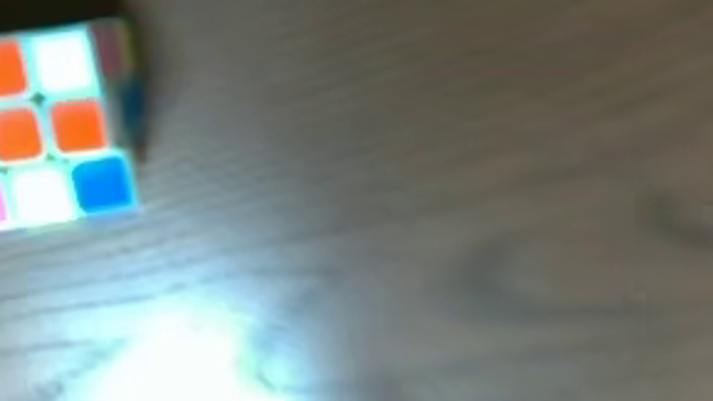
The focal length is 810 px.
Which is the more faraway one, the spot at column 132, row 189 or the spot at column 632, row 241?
The spot at column 632, row 241.
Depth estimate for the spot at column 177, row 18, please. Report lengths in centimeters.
The spot at column 177, row 18 sits about 27.8 cm away.
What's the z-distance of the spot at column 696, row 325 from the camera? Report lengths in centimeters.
Around 33.3 cm.
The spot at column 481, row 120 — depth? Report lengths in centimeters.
About 30.1 cm.
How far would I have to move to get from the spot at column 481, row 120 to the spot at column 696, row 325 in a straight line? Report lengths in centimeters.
About 12.4 cm.
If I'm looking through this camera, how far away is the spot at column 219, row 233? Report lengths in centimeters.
About 29.8 cm from the camera.
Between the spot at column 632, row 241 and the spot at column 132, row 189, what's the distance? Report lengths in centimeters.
It comes to 19.2 cm.
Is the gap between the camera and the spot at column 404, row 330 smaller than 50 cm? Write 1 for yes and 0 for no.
1
